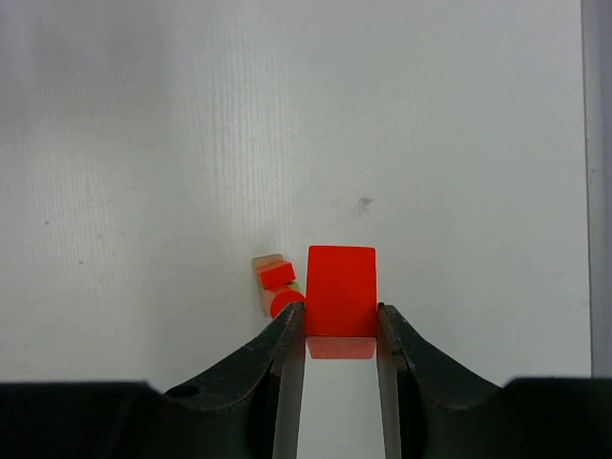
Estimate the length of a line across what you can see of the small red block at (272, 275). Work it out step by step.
Real size ≈ 2.5 cm
Opposite edges: (260, 279), (293, 269)
Apparent size = √((293 - 260)² + (279 - 269)²) = 34 px
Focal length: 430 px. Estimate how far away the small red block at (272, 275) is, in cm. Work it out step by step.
Depth = focal length · real size / apparent size = 430 · 2.5 / 34 = 31.6 cm
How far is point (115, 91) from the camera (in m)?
0.34
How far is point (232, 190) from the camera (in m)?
0.37
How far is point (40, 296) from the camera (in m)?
0.33
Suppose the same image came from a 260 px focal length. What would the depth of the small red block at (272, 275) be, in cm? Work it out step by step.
Depth = focal length · real size / apparent size = 260 · 2.5 / 34 = 19.1 cm
